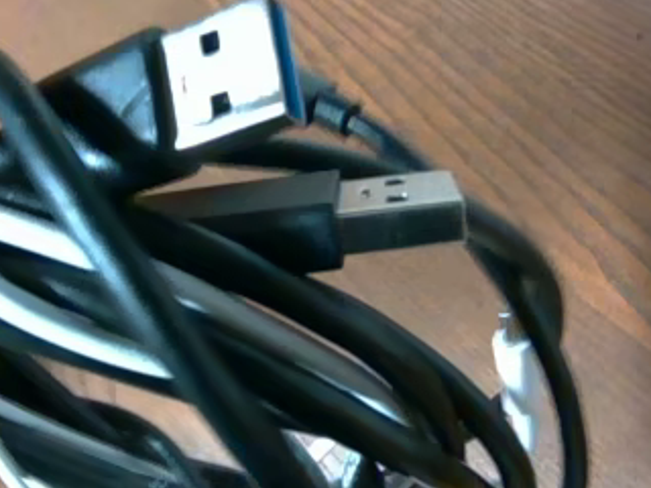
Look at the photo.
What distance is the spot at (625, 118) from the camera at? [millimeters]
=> 353
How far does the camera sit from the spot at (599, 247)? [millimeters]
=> 332
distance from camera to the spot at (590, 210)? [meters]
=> 0.341
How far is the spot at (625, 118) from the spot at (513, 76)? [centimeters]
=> 7.0
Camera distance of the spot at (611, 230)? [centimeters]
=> 33.2
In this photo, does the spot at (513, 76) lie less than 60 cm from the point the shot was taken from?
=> Yes.
